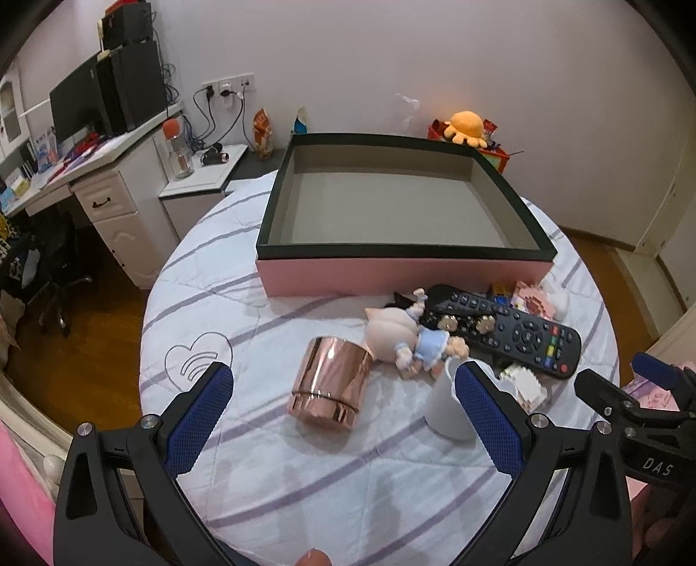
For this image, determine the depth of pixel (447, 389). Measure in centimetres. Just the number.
14.3
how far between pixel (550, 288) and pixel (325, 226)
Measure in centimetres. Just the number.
26.0
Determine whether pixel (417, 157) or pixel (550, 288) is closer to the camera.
pixel (550, 288)
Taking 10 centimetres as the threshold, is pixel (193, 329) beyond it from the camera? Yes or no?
Yes.
